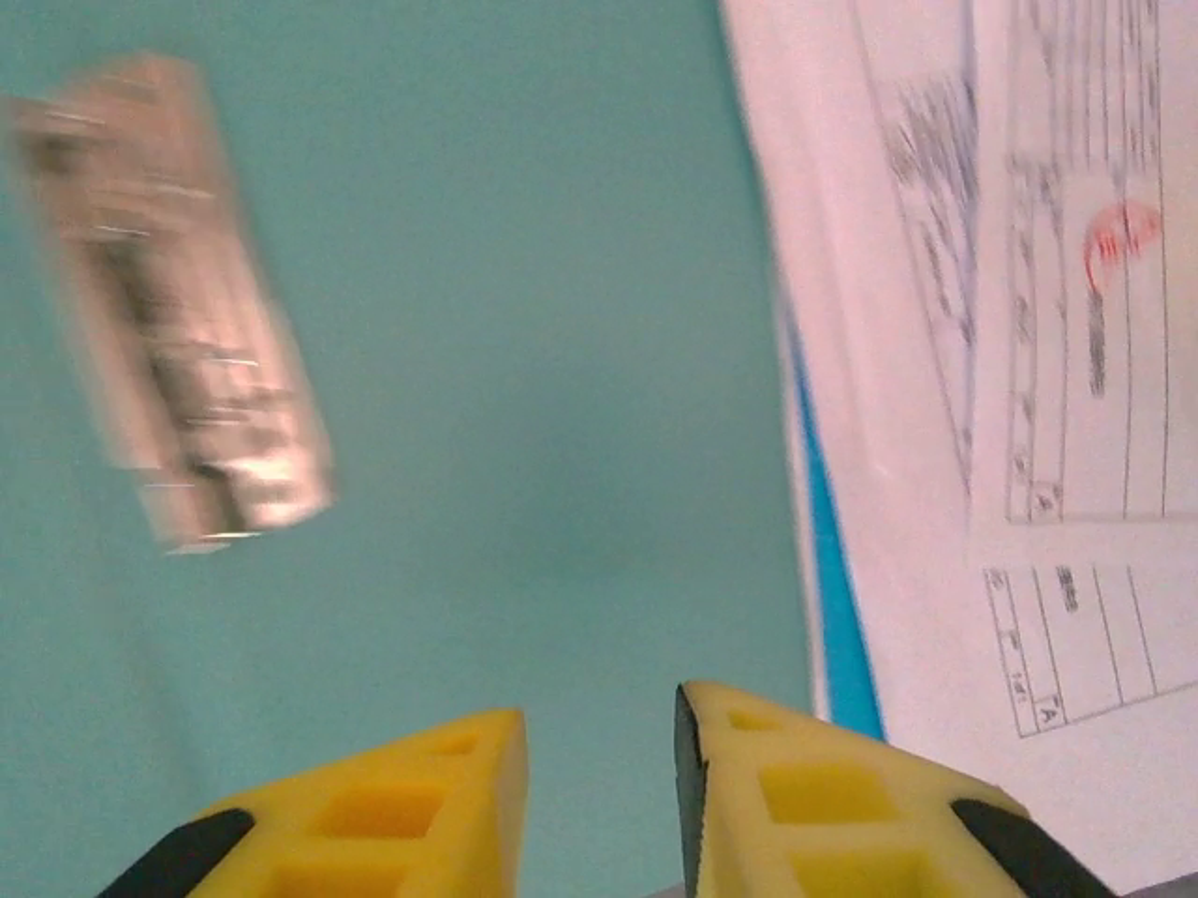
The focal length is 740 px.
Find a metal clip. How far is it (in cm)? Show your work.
Position in the image: (176, 300)
Endpoints: (91, 71), (249, 535)
Apparent span = √((249 − 91)² + (535 − 71)²) = 490 px
Real span ≈ 10.1 cm
Depth = focal length × real span / apparent span = 740 × 10.1 / 490 = 15.3 cm
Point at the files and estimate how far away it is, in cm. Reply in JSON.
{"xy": [976, 335], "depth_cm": 16.0}
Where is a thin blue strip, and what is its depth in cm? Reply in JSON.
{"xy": [843, 635], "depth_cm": 16.0}
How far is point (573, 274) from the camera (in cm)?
15.5
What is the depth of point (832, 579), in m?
0.160
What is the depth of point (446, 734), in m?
0.081
